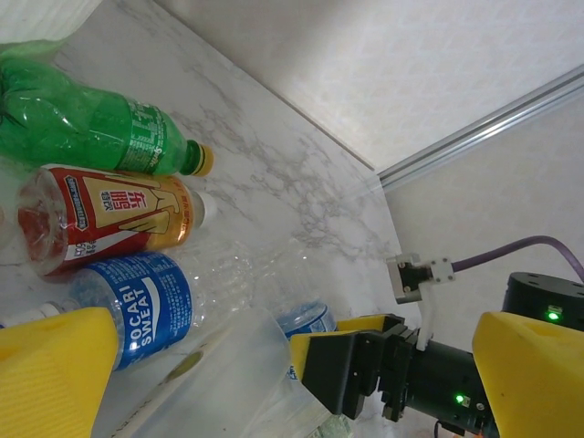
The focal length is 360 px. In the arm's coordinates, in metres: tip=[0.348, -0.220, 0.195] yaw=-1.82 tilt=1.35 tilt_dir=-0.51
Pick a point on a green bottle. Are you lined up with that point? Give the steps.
Green bottle: pixel (101, 128)
Where the gripper would land if lowered vertically: (29, 418)
Error right in the picture ~ -0.048 m, ignoring height (the point only appears right of the landing spot because of the viewpoint)
Error up in the picture ~ 0.151 m
Picture right, in the arm's axes = (cos(yaw), sin(yaw)) = (cos(-1.82), sin(-1.82)) = (-0.247, -0.969)
Picture up, in the arm's axes = (-sin(yaw), cos(yaw)) = (0.969, -0.247)
Move = error right * picture right + error up * picture up = -0.048 * (-0.247, -0.969) + 0.151 * (0.969, -0.247) = (0.158, 0.009) m
New position = tip + move = (0.348, -0.220) + (0.158, 0.009) = (0.506, -0.211) m
Length of the move = sqrt(0.158**2 + 0.009**2) = 0.158 m
Lined up (within 0.02 m)? 0.158 >= 0.02, so no
